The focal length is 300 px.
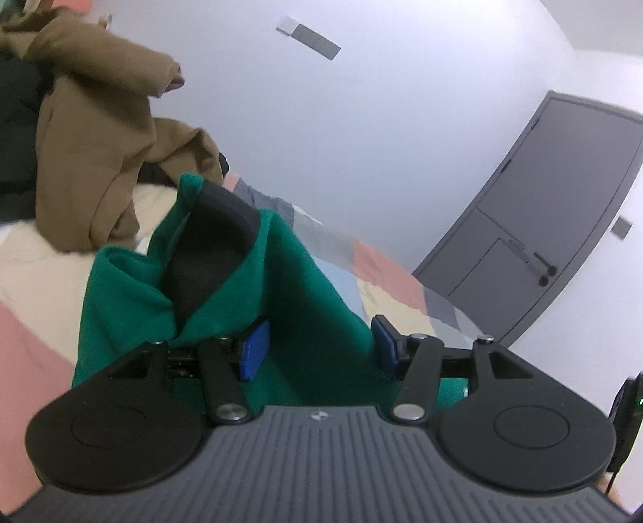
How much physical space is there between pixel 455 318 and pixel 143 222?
881mm

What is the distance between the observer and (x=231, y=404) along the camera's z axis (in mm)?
64

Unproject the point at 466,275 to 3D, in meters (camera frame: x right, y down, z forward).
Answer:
(0.890, 0.111, 1.685)

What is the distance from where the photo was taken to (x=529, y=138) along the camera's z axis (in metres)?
1.543

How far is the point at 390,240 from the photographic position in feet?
6.432

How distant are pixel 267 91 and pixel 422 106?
85.4cm

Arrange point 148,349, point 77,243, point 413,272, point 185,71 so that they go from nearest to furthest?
point 148,349 → point 77,243 → point 185,71 → point 413,272

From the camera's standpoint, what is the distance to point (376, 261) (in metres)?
0.795

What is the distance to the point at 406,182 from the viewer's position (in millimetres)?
1743

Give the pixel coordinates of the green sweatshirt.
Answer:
(305,290)

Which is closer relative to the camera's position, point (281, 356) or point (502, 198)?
point (281, 356)

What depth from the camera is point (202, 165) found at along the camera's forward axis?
1.810 feet

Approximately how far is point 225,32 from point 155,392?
163.9 cm

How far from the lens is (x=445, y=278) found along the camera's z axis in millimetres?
1838

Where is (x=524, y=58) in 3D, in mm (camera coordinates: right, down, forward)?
(1311, -1279, 1266)

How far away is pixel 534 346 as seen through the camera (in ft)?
3.527

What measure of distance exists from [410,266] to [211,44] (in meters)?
1.914
